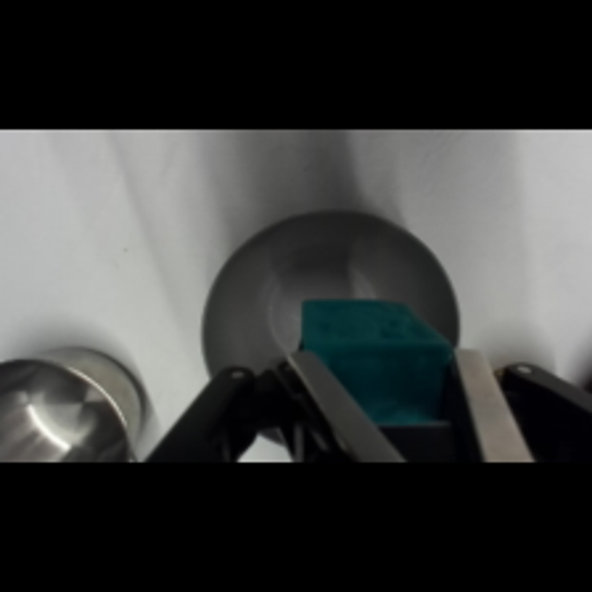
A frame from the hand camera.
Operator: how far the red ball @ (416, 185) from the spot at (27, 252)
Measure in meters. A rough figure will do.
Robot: Red ball not visible.
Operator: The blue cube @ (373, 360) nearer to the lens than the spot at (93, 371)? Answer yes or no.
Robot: Yes.
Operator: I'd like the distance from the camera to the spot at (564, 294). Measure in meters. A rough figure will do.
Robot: 0.27
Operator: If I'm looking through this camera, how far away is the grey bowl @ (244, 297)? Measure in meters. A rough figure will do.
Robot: 0.25
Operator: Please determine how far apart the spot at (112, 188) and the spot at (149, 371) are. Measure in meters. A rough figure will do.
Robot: 0.16
